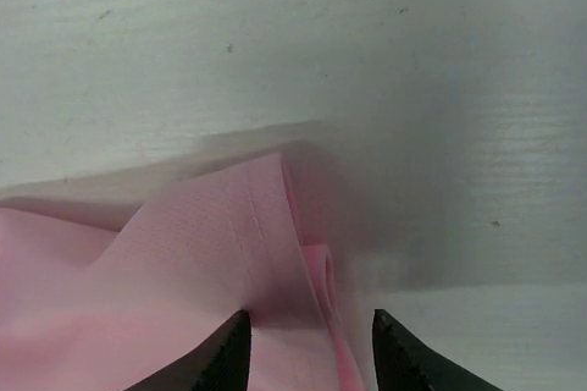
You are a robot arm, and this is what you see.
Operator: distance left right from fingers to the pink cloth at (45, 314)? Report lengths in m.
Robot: 0.102m to the left.
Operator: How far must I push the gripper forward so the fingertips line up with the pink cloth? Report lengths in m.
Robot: Roughly 0.015m.
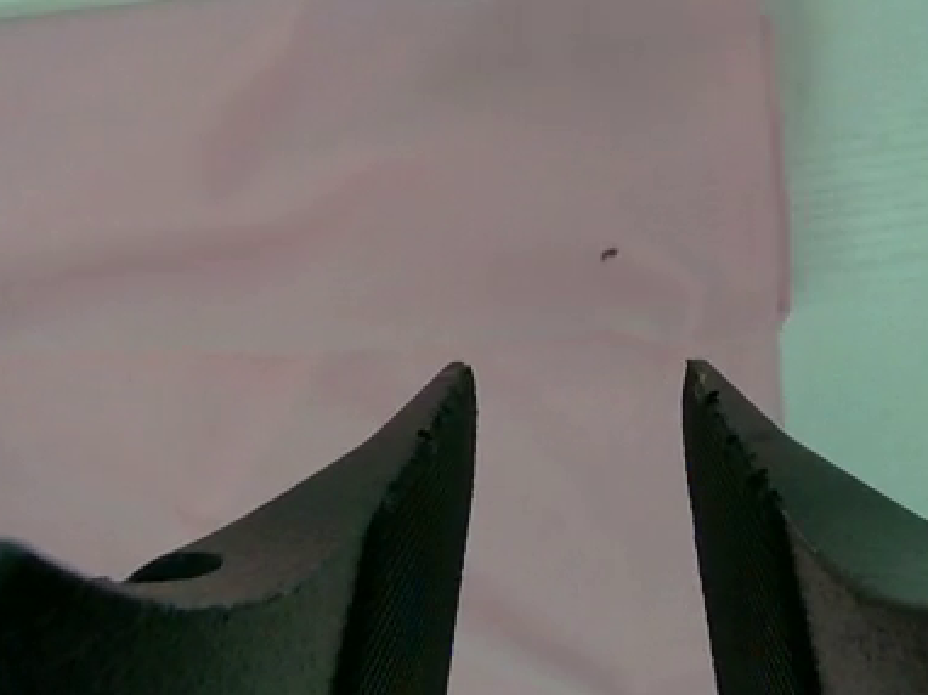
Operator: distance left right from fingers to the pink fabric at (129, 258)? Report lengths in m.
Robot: 0.127m to the left.
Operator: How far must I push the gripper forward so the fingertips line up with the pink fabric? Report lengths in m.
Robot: Roughly 0.084m.
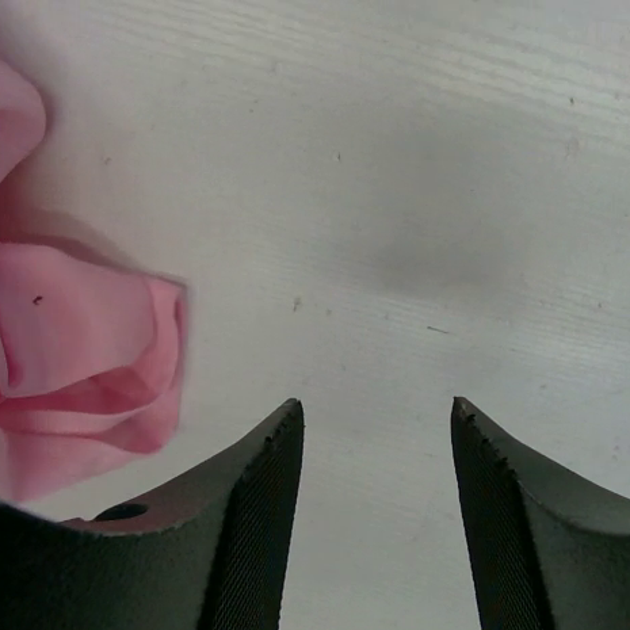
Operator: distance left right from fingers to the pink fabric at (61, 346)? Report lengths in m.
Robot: 0.147m to the left.
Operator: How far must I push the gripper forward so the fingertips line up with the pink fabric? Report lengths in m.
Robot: Roughly 0.069m.
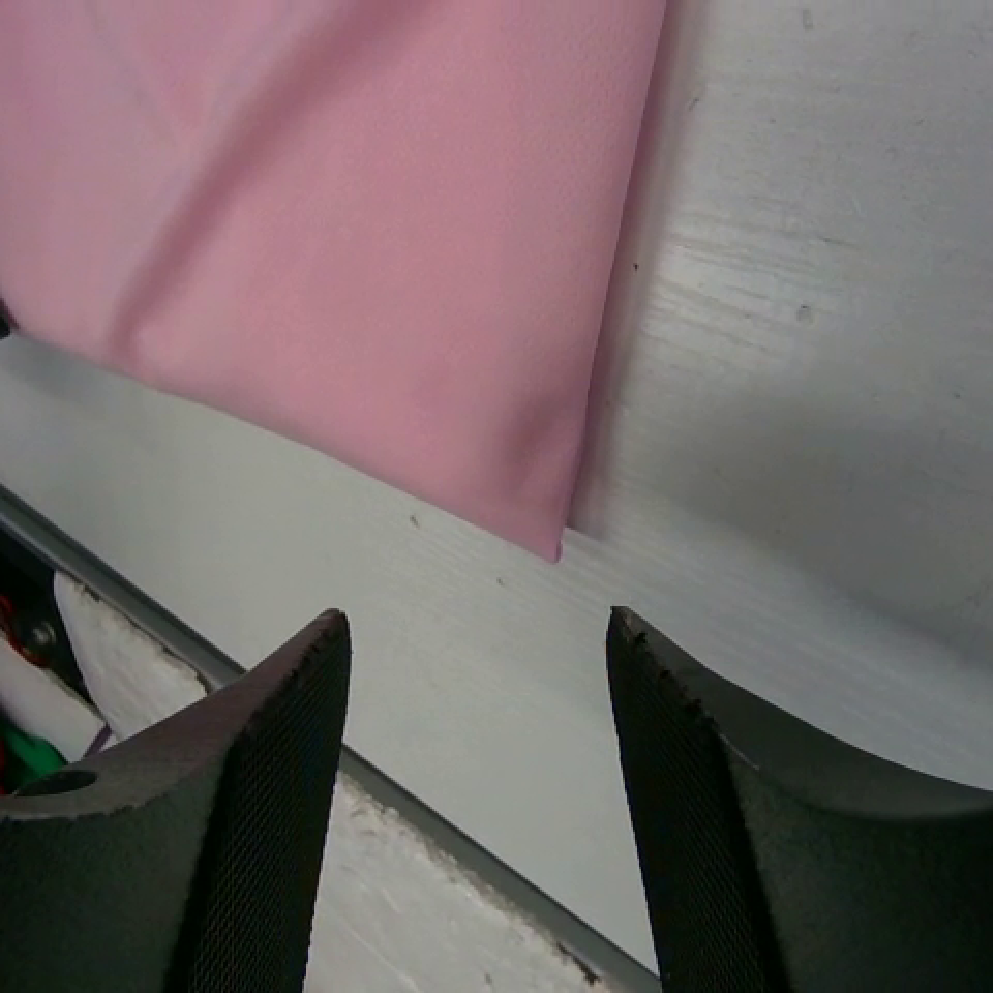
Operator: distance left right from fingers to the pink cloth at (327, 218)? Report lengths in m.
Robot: 0.036m to the left.
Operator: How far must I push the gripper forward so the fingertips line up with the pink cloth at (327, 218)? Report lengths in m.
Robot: Roughly 0.088m.
